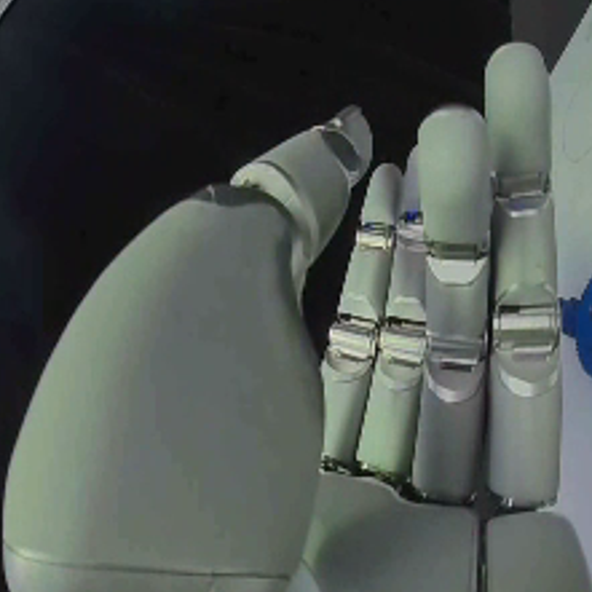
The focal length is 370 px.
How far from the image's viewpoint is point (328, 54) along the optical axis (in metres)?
0.708

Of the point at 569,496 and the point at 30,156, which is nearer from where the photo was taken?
the point at 569,496

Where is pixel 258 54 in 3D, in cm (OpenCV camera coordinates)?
(-8.1, -41.8, 71.3)

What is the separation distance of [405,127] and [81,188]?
0.677m

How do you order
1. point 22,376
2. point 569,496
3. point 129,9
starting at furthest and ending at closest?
point 129,9
point 22,376
point 569,496

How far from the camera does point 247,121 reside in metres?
0.682

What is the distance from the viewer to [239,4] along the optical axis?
0.744 m

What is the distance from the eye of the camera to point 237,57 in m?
0.713

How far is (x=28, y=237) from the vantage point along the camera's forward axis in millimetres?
648

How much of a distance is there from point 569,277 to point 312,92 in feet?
1.925

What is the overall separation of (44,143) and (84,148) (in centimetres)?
12.8

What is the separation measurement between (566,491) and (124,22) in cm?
106.1

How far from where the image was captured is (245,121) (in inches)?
26.87

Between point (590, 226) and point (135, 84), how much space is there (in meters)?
0.838

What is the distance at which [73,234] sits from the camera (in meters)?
0.647

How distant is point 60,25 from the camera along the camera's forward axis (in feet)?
2.521

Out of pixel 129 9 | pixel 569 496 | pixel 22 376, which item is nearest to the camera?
pixel 569 496

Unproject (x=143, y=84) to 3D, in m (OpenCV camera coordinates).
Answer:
(-0.342, -0.376, 0.709)

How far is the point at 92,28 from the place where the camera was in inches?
29.79

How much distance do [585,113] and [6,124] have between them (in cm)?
112.6

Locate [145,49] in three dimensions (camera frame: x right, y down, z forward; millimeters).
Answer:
(-355, -462, 729)

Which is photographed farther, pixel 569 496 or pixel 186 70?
pixel 186 70
